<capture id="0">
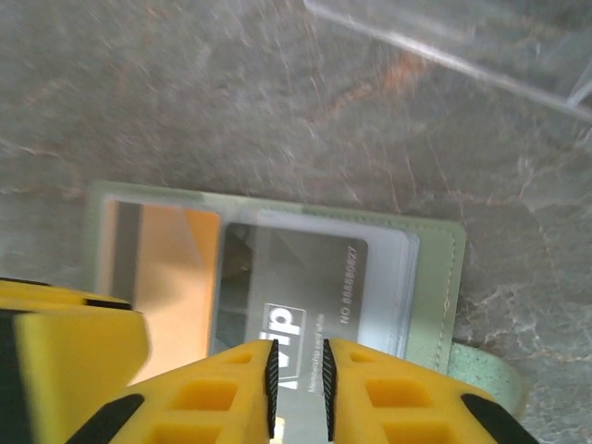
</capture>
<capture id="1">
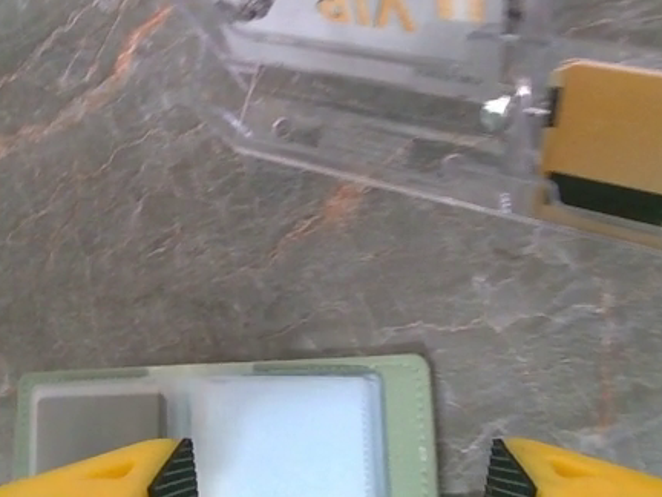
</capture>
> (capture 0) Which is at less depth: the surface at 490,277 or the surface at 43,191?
The surface at 490,277.
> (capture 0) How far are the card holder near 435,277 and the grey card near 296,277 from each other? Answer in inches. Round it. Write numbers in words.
Two inches.
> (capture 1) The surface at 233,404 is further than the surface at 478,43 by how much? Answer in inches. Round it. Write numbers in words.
Two inches.
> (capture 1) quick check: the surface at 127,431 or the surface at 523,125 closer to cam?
The surface at 523,125.
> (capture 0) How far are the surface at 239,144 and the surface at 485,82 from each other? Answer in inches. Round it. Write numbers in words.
Four inches.
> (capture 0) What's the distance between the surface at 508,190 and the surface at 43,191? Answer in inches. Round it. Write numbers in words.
Eight inches.
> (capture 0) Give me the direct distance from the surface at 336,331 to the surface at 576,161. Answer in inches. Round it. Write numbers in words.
Four inches.
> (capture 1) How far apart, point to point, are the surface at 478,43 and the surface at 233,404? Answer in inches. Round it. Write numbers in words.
Five inches.
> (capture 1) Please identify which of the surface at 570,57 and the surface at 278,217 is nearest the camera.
The surface at 570,57.
